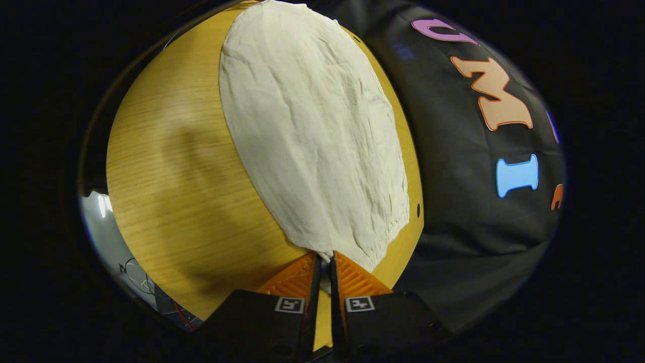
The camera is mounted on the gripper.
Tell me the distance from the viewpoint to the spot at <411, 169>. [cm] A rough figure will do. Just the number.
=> 46
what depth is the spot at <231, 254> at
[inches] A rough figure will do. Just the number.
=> 3
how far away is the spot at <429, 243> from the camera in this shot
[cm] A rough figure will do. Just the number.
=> 60
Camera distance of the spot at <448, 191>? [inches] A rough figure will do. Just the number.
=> 20
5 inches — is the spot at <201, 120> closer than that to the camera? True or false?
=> true
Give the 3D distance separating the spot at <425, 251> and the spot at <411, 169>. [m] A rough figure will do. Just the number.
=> 0.49
